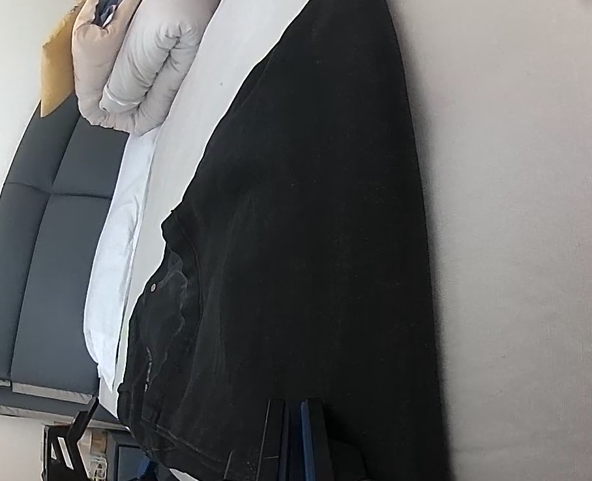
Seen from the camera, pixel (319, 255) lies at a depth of 15 cm.
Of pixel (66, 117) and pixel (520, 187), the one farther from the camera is pixel (66, 117).
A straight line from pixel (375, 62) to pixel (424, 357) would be 11 cm long.
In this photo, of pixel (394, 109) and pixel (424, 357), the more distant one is pixel (394, 109).
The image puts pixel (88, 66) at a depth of 116 cm.
